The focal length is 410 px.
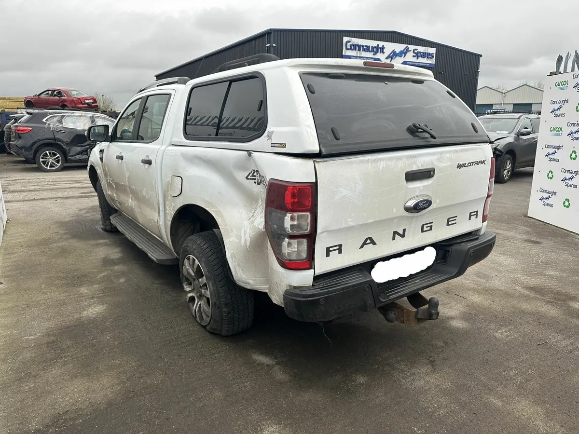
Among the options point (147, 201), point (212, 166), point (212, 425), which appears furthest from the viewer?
point (147, 201)

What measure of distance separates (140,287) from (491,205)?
6.57m

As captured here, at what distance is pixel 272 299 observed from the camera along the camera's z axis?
2494mm

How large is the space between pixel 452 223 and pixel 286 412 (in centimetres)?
167

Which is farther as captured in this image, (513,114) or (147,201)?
(513,114)

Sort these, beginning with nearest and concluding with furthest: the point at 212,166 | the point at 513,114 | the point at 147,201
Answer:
the point at 212,166 < the point at 147,201 < the point at 513,114

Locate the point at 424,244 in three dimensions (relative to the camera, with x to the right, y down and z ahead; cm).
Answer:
(91, 18, 278)

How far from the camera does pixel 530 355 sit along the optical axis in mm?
2930

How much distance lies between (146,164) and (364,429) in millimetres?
2735

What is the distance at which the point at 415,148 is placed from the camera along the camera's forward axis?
2637 mm

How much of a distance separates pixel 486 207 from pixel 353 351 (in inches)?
58.2

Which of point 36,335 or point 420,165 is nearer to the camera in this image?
point 420,165

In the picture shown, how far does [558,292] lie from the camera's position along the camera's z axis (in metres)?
3.98

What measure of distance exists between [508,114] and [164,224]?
10.8m

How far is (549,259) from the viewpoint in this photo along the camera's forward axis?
491 centimetres

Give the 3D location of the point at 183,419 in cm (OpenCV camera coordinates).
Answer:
(-59, 113, 230)

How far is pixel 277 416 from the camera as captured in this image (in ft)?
7.64

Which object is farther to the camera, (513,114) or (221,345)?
(513,114)

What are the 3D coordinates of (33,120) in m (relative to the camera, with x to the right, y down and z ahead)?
(-7.25, -2.72, 11.64)

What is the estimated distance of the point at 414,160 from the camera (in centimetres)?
254

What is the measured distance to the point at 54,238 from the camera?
563 cm

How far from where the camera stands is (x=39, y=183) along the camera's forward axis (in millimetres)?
10188

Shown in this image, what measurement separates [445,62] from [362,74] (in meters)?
22.2
